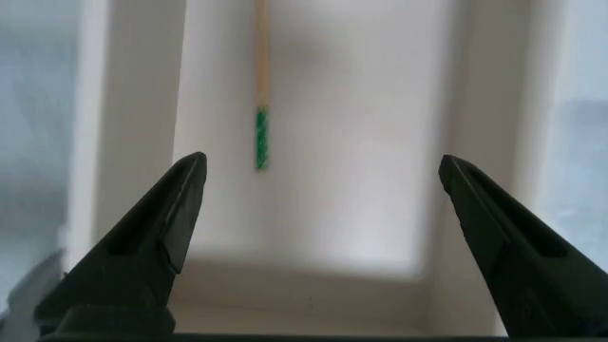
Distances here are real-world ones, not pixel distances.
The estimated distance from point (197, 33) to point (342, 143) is 21.9 centimetres.
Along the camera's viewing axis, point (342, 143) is 38.8 centimetres out.
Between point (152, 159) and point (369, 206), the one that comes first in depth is point (152, 159).
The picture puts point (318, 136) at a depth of 38.9 centimetres.
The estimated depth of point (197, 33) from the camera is 36.9 centimetres.
